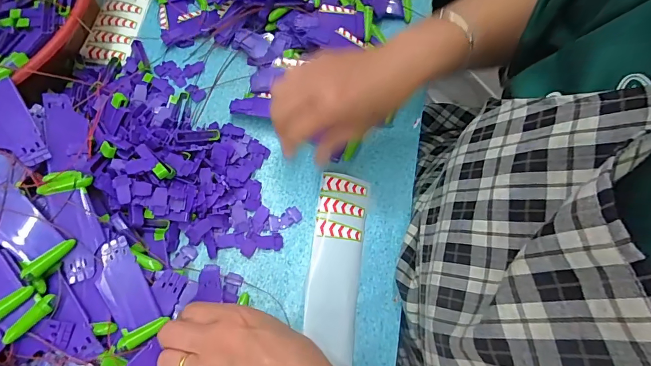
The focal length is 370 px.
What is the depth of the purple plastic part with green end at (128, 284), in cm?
32.3
